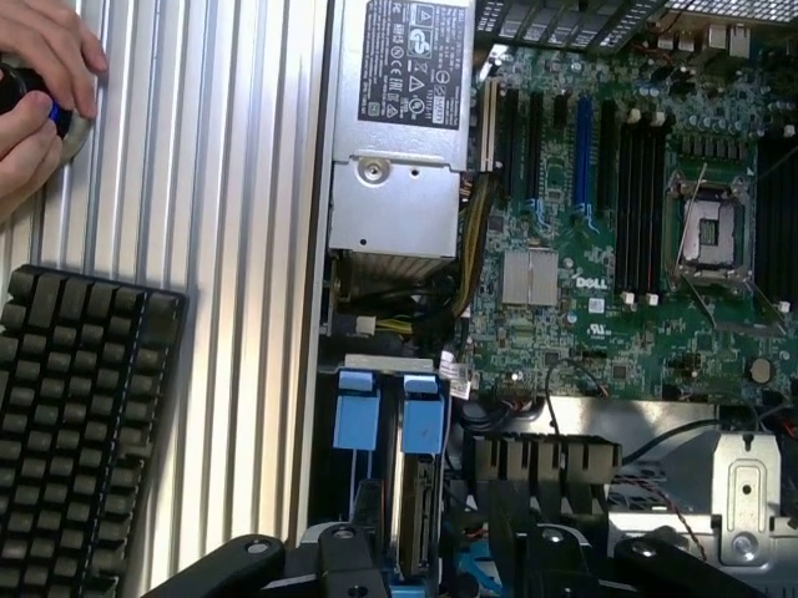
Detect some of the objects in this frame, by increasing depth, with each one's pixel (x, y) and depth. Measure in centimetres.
1. silver power supply: [400, 136]; 23.7 cm
2. black keyboard: [87, 363]; 34.4 cm
3. green motherboard: [723, 343]; 40.3 cm

